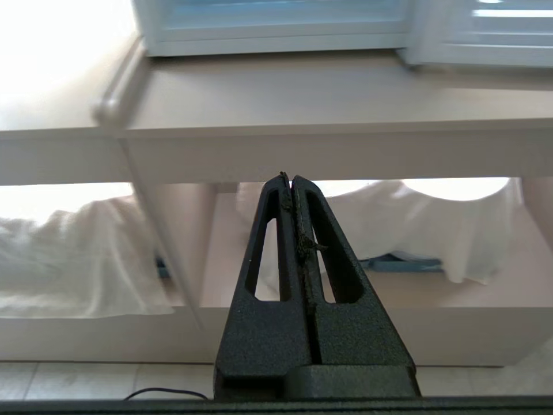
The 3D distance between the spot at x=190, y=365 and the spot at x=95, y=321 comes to thirty-five centimetres.
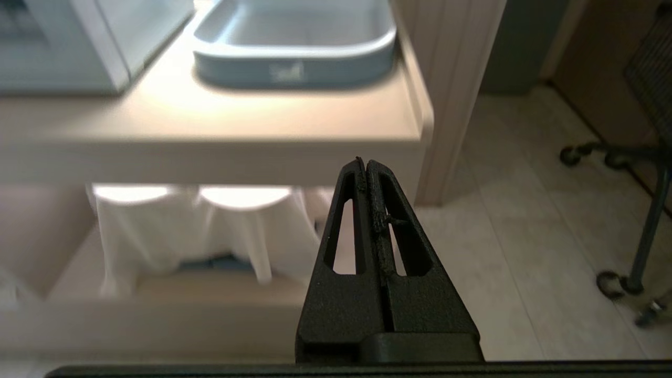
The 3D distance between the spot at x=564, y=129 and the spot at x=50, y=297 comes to two hundred thirty-three centimetres.
